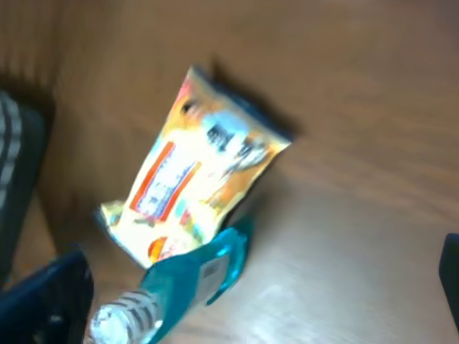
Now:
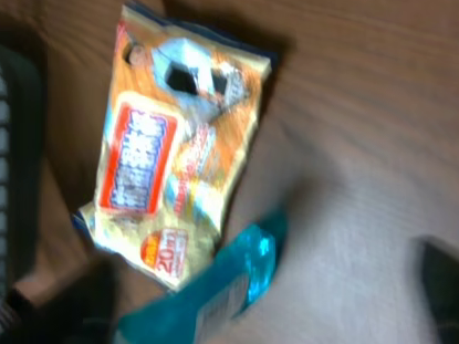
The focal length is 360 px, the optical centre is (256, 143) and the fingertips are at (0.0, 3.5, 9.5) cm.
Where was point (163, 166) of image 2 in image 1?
[180, 190]
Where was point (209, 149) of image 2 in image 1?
[219, 187]
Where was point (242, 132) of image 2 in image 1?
[247, 182]
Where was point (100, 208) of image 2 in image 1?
[127, 209]
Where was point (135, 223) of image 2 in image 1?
[150, 227]
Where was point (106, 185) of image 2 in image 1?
[139, 192]
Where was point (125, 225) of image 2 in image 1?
[142, 226]
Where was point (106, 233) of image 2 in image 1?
[125, 230]
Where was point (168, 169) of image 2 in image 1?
[183, 193]
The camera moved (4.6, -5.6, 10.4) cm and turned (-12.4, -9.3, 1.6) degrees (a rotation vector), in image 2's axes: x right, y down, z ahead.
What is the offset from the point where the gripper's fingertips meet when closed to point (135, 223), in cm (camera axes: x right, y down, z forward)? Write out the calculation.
Same point in image 1: (150, 227)
Lens distortion: small
Corrected for the turn = (150, 227) rotated by (12.4, 9.3, -1.6) degrees = (214, 148)
Disparity in x = 214 - 135 = 79 px
Pixels from centre = 214 - 256 = -42 px
Depth = (focal length * move right - pixels from centre * move ahead) / disparity = (360 * 4.6 - (-42) * 10.4) / 79 = (1656 - (-436.8)) / 79 = 2092.8 / 79 = 26.5 cm
Right of the camera = (x - centre x) * depth / focal length = (135 - 256) * 26.5 / 360 = -8.9 cm
Down from the camera = (y - centre y) * depth / focal length = (223 - 143) * 26.5 / 360 = 5.9 cm
Offset = (right, down, depth) - fingertips = (-8.9, 5.9, 26.5) - (0.0, 3.5, 9.5) = (-8.9, 2.4, 17.0) cm
Would closing now pinch that exact spot? no
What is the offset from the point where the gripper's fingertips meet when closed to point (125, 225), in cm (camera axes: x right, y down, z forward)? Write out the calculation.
Same point in image 1: (142, 226)
Lens distortion: small
Corrected for the turn = (142, 226) rotated by (12.4, 9.3, -1.6) degrees = (207, 147)
Disparity in x = 207 - 125 = 82 px
Pixels from centre = 207 - 256 = -49 px
Depth = (focal length * move right - pixels from centre * move ahead) / disparity = (360 * 4.6 - (-49) * 10.4) / 82 = (1656 - (-509.6)) / 82 = 2165.6 / 82 = 26.4 cm
Right of the camera = (x - centre x) * depth / focal length = (125 - 256) * 26.4 / 360 = -9.6 cm
Down from the camera = (y - centre y) * depth / focal length = (225 - 143) * 26.4 / 360 = 6.0 cm
Offset = (right, down, depth) - fingertips = (-9.6, 6.0, 26.4) - (0.0, 3.5, 9.5) = (-9.6, 2.5, 16.9) cm
Would closing now pinch that exact spot? no
